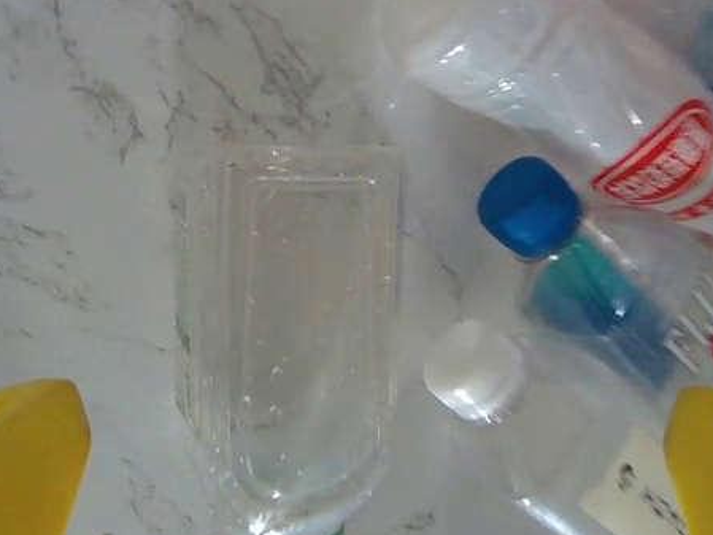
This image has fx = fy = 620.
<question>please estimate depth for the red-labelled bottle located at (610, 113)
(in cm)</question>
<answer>About 18.8 centimeters.</answer>
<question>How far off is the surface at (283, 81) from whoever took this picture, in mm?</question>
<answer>About 203 millimeters.</answer>
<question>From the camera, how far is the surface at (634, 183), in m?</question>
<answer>About 0.209 meters.</answer>
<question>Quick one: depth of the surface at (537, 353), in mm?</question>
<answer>About 227 millimeters.</answer>
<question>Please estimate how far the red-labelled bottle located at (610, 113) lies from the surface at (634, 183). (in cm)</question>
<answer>About 3.3 centimeters.</answer>
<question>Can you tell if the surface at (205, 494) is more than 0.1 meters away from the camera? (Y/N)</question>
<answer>Y.</answer>
